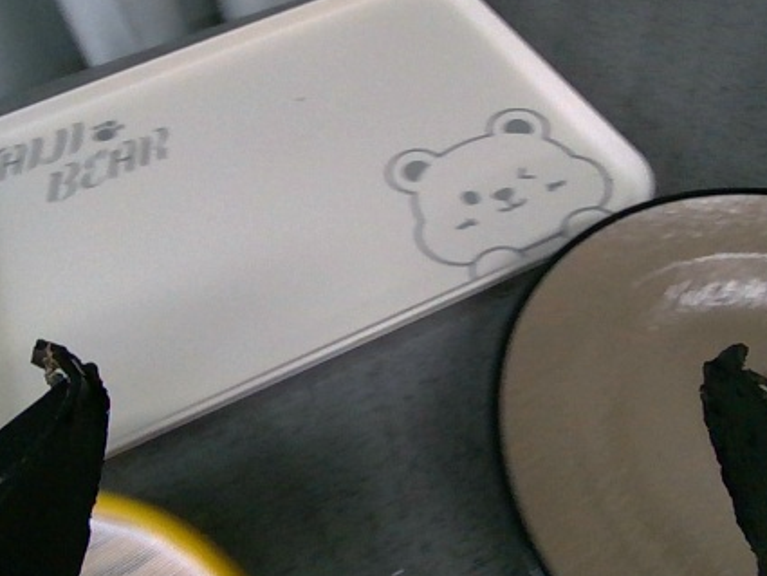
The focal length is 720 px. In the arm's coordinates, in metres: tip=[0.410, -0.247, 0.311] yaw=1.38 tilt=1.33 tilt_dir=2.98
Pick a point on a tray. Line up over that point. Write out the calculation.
Tray: pixel (210, 219)
Spot straight below the gripper: below the picture
Offset right in the picture: about -0.105 m
Offset up in the picture: about 0.258 m
Picture right, in the arm's axes = (cos(yaw), sin(yaw)) = (cos(1.38), sin(1.38)) = (0.190, 0.982)
Picture up, in the arm's axes = (-sin(yaw), cos(yaw)) = (-0.982, 0.190)
Move = offset right * picture right + offset up * picture up = -0.105 * (0.190, 0.982) + 0.258 * (-0.982, 0.190) = (-0.273, -0.054) m
Target = tip + move = (0.410, -0.247) + (-0.273, -0.054) = (0.137, -0.301) m
Length of the move = sqrt((-0.273)^2 + (-0.054)^2) = 0.278 m
Lined up to begin with (within 0.02 m)? 0.278 >= 0.02, so no
